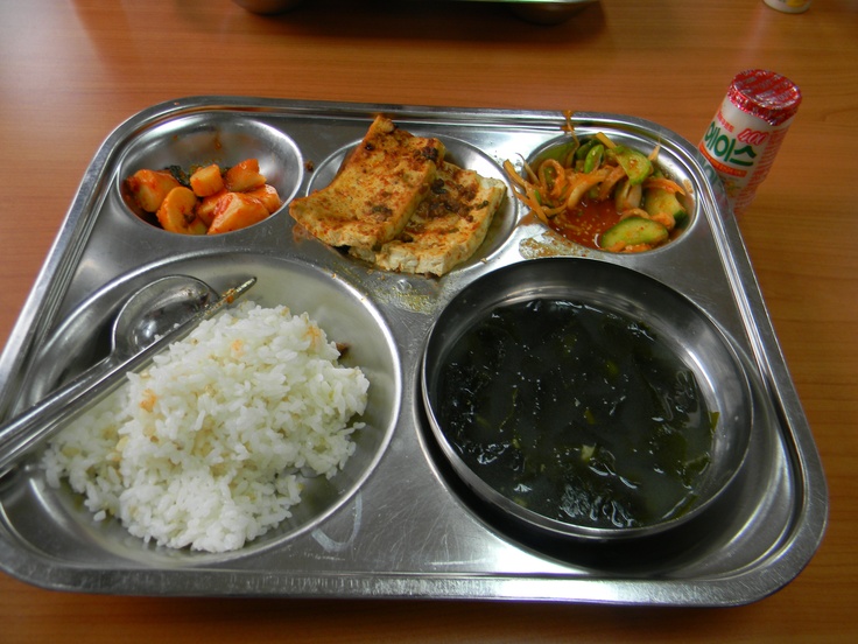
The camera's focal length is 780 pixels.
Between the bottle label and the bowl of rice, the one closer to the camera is the bowl of rice.
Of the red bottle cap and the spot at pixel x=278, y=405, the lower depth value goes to the spot at pixel x=278, y=405.
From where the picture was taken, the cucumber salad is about 0.387 m away.
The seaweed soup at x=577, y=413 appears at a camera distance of 0.299 m.
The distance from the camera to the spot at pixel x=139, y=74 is 0.452 m.
